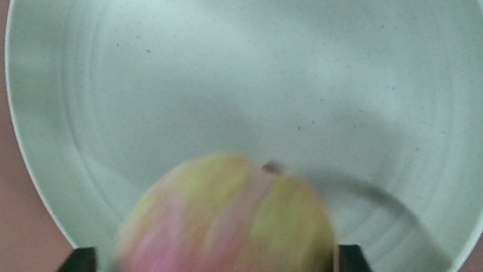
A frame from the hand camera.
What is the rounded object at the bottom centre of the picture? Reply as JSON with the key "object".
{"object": "yellow and pink fruit"}
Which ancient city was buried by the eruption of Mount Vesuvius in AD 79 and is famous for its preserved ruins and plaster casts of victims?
Pompeii
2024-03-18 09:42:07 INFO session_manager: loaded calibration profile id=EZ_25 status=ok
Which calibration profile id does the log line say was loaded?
EZ_25
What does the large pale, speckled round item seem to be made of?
Glazed ceramic
How far is the peach near (229, 264) from the end effector fingertips?
1.3in
how far the plate near (257, 34) from gripper fingers
3.7in
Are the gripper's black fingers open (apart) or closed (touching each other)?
Open, fingers apart
